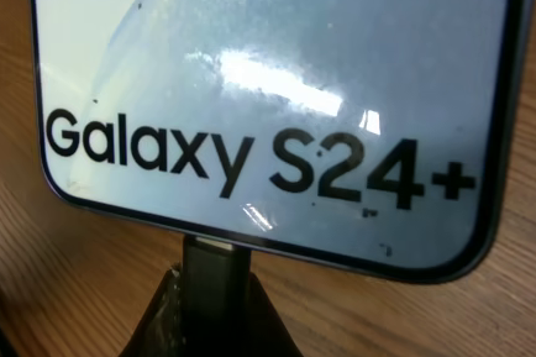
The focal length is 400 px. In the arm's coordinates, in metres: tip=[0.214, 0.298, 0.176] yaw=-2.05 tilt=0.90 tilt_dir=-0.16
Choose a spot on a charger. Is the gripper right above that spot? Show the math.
Charger: at (208, 258)
Spot straight below the gripper: (332, 309)
Offset right in the picture ~ 0.008 m (as if seen from straight overhead; perspective puts the point's pixel left of the landing spot)
Offset up in the picture ~ 0.003 m
Picture right, in the arm's axes = (cos(yaw), sin(yaw)) = (cos(-2.05), sin(-2.05)) = (-0.461, -0.887)
Picture up, in the arm's axes = (-sin(yaw), cos(yaw)) = (0.887, -0.461)
Move = offset right * picture right + offset up * picture up = 0.008 * (-0.461, -0.887) + 0.003 * (0.887, -0.461) = (-0.001, -0.008) m
New position = tip + move = (0.214, 0.298) + (-0.001, -0.008) = (0.213, 0.290) m
Length of the move = sqrt((-0.001)**2 + (-0.008)**2) = 0.008 m
Lined up (within 0.02 m)? 0.008 < 0.02, so yes
